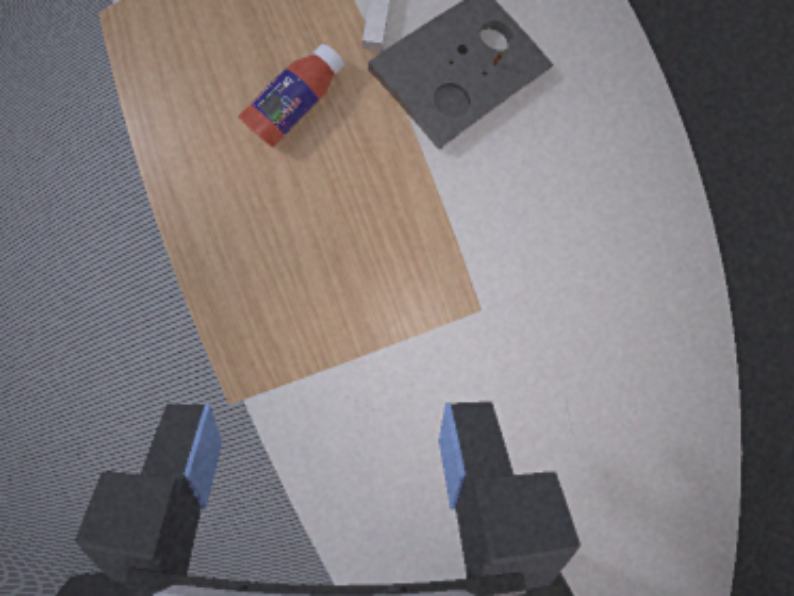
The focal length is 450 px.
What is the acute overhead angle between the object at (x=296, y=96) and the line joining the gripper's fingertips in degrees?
46°
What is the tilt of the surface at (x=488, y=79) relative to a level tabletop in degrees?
1°
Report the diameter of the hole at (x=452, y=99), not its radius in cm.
3.4 cm
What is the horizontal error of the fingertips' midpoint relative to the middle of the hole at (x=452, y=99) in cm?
22.0 cm
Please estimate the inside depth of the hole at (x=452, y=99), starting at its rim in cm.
0.9 cm
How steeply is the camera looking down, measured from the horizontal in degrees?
83°
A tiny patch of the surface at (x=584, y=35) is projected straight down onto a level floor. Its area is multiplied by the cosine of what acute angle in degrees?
0°
